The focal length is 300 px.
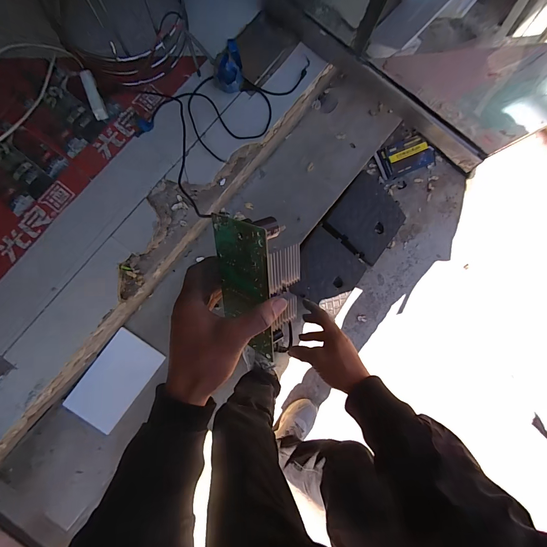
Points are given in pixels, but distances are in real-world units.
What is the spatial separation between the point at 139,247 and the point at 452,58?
0.918 metres

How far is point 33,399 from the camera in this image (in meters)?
0.810

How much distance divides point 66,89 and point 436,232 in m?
1.299

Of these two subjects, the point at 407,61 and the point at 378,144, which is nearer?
the point at 407,61

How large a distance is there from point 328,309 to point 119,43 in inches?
38.39

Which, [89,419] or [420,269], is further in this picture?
[420,269]

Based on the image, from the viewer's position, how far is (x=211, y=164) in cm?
86.2

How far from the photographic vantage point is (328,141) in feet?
3.451

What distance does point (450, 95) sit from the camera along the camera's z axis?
77.3 cm

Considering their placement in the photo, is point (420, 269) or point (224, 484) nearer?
point (224, 484)

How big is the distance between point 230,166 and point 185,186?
5.74 inches

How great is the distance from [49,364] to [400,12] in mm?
1544

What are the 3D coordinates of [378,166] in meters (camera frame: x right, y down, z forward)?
(0.399, -0.406, 1.155)

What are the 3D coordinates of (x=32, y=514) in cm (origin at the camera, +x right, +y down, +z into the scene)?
(-69.2, 69.4, 87.5)

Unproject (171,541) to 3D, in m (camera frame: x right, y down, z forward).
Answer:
(-0.086, 0.226, 0.257)

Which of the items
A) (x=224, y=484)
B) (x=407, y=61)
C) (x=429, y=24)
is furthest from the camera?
(x=429, y=24)

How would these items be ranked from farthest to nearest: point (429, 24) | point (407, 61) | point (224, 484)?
1. point (429, 24)
2. point (407, 61)
3. point (224, 484)

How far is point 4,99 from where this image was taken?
0.790m

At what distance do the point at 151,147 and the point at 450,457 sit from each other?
3.021 ft

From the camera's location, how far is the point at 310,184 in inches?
41.05

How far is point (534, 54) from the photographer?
2.027 ft

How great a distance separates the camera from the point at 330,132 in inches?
41.42

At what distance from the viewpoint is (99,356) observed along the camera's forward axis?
962mm
